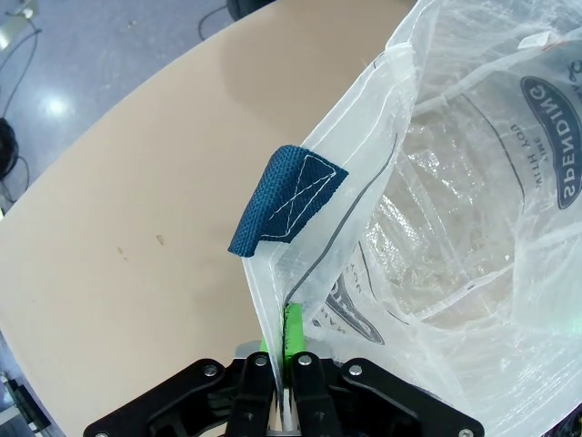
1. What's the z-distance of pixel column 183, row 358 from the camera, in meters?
0.368
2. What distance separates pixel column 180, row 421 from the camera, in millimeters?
79
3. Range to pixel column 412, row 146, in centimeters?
36.0
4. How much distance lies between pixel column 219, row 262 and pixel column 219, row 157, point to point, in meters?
0.122
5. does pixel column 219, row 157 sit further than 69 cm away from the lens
no
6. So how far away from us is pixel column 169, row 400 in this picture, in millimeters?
77
